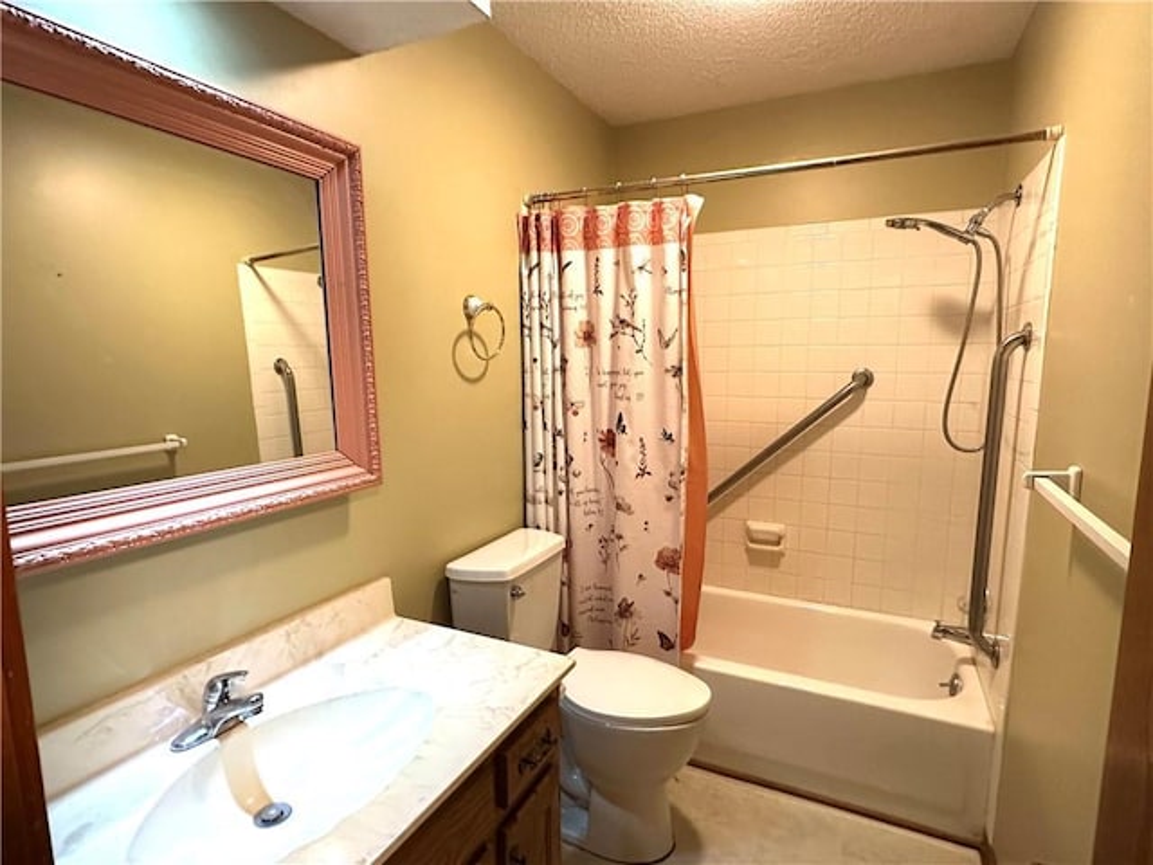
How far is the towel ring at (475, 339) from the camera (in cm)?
175.6
